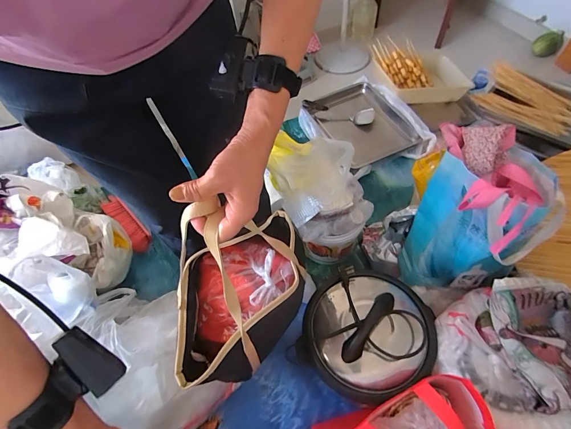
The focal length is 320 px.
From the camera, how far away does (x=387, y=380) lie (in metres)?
0.62

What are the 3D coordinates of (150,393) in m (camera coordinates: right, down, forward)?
(-0.287, 0.382, 0.675)

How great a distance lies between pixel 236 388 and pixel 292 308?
0.30 metres

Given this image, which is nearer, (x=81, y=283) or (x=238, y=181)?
(x=238, y=181)

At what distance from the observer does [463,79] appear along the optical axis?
139.8 centimetres

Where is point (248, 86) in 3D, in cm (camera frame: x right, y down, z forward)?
(-4.2, -14.5, 35.9)

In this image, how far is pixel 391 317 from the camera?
0.68m

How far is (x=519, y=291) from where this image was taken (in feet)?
1.93

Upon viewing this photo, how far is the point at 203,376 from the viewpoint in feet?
1.67

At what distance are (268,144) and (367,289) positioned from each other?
1.634 ft

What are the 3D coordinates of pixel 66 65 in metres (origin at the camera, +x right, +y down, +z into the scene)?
(-0.266, -0.180, 0.384)

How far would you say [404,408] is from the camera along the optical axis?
1.773ft

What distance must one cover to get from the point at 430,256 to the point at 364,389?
32.3 cm

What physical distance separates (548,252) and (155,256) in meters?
1.10

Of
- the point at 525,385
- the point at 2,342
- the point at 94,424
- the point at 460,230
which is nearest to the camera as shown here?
the point at 2,342

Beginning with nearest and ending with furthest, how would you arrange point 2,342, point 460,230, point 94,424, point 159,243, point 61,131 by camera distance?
1. point 2,342
2. point 94,424
3. point 61,131
4. point 460,230
5. point 159,243

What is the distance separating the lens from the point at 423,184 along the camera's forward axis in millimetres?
877

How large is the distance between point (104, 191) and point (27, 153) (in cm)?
39.2

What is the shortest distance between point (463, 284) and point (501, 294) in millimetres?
150

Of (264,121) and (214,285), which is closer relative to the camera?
(264,121)

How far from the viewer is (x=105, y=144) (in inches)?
19.29

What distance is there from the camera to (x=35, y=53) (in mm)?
360

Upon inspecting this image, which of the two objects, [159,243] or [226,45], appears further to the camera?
[159,243]
